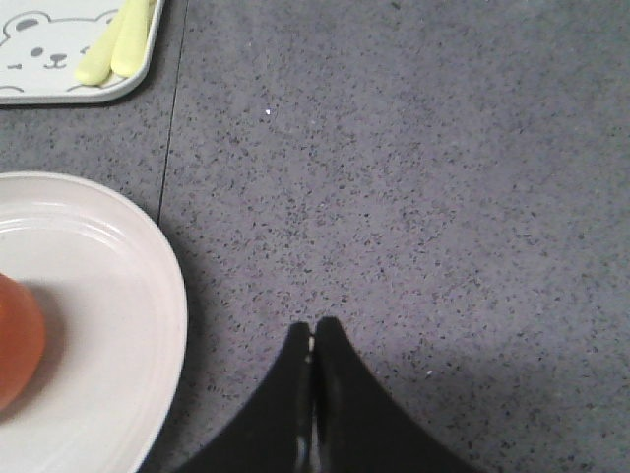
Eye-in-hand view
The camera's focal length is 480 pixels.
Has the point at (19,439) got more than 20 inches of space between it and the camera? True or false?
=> false
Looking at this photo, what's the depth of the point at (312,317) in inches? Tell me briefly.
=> Estimated at 9.8 inches.
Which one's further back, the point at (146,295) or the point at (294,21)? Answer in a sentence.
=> My answer is the point at (294,21).
